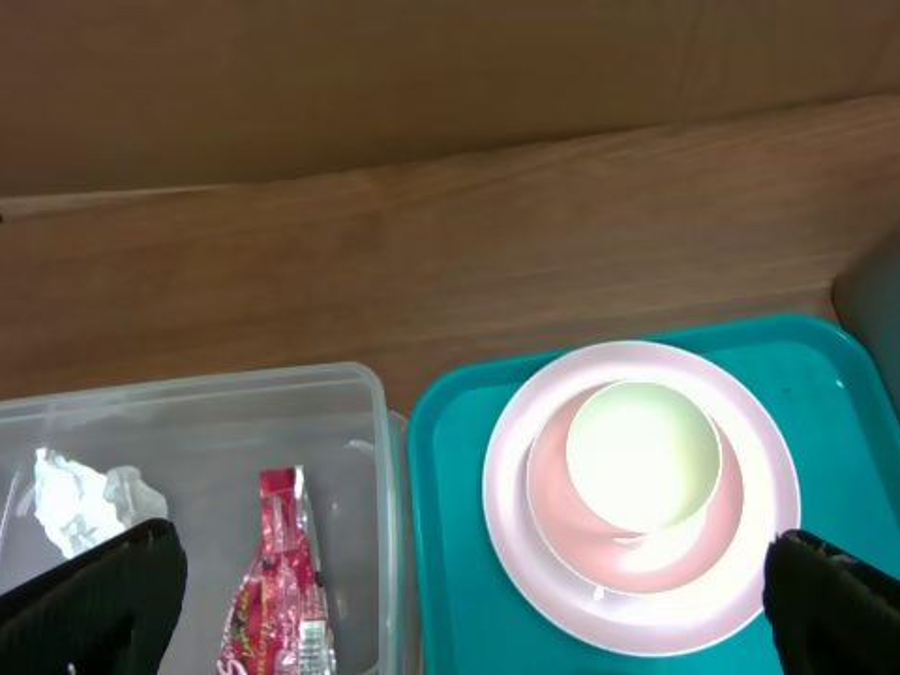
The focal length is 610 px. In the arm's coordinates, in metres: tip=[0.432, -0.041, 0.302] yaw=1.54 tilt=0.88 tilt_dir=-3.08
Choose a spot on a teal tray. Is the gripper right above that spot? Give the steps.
Teal tray: pixel (803, 366)
Spot straight below the gripper: (530, 594)
Offset right in the picture ~ 0.183 m
Offset up in the picture ~ 0.140 m
Picture right, in the arm's axes = (cos(yaw), sin(yaw)) = (cos(1.54), sin(1.54)) = (0.031, 1.000)
Picture up, in the arm's axes = (-sin(yaw), cos(yaw)) = (-1.000, 0.031)
Move = offset right * picture right + offset up * picture up = 0.183 * (0.031, 1.000) + 0.140 * (-1.000, 0.031) = (-0.134, 0.187) m
New position = tip + move = (0.432, -0.041) + (-0.134, 0.187) = (0.298, 0.146) m
Distance to move = sqrt((-0.134)**2 + 0.187**2) = 0.230 m
Lined up (within 0.02 m)? 0.230 >= 0.02, so no
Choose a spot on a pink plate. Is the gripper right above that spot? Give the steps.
Pink plate: pixel (666, 625)
Spot straight below the gripper: (530, 594)
Offset right in the picture ~ 0.076 m
Offset up in the picture ~ -0.016 m
Picture right, in the arm's axes = (cos(yaw), sin(yaw)) = (cos(1.54), sin(1.54)) = (0.031, 1.000)
Picture up, in the arm's axes = (-sin(yaw), cos(yaw)) = (-1.000, 0.031)
Move = offset right * picture right + offset up * picture up = 0.076 * (0.031, 1.000) + (-0.016) * (-1.000, 0.031) = (0.018, 0.076) m
New position = tip + move = (0.432, -0.041) + (0.018, 0.076) = (0.450, 0.035) m
Distance to move = sqrt(0.018**2 + 0.076**2) = 0.078 m
Lined up (within 0.02 m)? 0.078 >= 0.02, so no
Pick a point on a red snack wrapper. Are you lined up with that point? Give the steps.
Red snack wrapper: pixel (278, 640)
Spot straight below the gripper: (530, 594)
Offset right in the picture ~ -0.149 m
Offset up in the picture ~ -0.027 m
Picture right, in the arm's axes = (cos(yaw), sin(yaw)) = (cos(1.54), sin(1.54)) = (0.031, 1.000)
Picture up, in the arm's axes = (-sin(yaw), cos(yaw)) = (-1.000, 0.031)
Move = offset right * picture right + offset up * picture up = -0.149 * (0.031, 1.000) + (-0.027) * (-1.000, 0.031) = (0.022, -0.150) m
New position = tip + move = (0.432, -0.041) + (0.022, -0.150) = (0.454, -0.191) m
Distance to move = sqrt(0.022**2 + (-0.150)**2) = 0.152 m
Lined up (within 0.02 m)? 0.152 >= 0.02, so no
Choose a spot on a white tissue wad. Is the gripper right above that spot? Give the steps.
White tissue wad: pixel (90, 505)
Spot straight below the gripper: (530, 594)
Offset right in the picture ~ -0.261 m
Offset up in the picture ~ 0.046 m
Picture right, in the arm's axes = (cos(yaw), sin(yaw)) = (cos(1.54), sin(1.54)) = (0.031, 1.000)
Picture up, in the arm's axes = (-sin(yaw), cos(yaw)) = (-1.000, 0.031)
Move = offset right * picture right + offset up * picture up = -0.261 * (0.031, 1.000) + 0.046 * (-1.000, 0.031) = (-0.054, -0.260) m
New position = tip + move = (0.432, -0.041) + (-0.054, -0.260) = (0.378, -0.301) m
Distance to move = sqrt((-0.054)**2 + (-0.260)**2) = 0.266 m
Lined up (within 0.02 m)? 0.266 >= 0.02, so no
